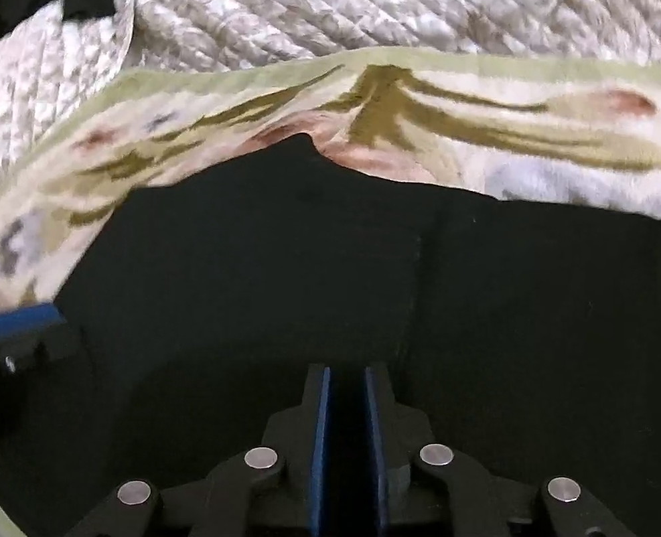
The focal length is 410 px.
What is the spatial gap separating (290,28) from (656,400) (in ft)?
1.62

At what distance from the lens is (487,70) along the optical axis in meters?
0.32

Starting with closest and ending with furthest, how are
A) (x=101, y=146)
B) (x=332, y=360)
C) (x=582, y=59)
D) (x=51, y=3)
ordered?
(x=332, y=360), (x=582, y=59), (x=101, y=146), (x=51, y=3)

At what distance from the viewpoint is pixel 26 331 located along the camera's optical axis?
0.14 metres

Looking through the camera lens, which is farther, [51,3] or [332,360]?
[51,3]

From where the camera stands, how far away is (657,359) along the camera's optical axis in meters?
0.10

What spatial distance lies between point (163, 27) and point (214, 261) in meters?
0.48

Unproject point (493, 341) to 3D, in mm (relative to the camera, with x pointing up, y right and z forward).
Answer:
(-23, 51, 121)

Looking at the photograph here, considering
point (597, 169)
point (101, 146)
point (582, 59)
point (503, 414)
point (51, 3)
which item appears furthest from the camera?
point (51, 3)

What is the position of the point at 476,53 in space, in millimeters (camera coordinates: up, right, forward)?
(214, 143, 352)

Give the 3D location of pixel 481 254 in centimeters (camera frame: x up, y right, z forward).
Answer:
(0.5, 5.6, 14.7)

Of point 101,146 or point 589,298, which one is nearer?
point 589,298

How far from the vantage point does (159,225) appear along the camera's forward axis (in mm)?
204

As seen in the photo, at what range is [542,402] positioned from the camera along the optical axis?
0.10m

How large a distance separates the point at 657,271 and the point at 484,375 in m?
0.08

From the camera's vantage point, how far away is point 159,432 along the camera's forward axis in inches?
4.95

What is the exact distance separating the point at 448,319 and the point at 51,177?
388mm

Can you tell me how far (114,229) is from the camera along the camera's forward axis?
0.713 ft

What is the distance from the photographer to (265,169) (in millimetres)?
213

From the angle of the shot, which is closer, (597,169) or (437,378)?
(437,378)

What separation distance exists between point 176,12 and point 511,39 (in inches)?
16.60

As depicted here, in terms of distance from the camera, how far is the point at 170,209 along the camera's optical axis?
212 millimetres

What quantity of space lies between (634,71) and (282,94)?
33.4 cm
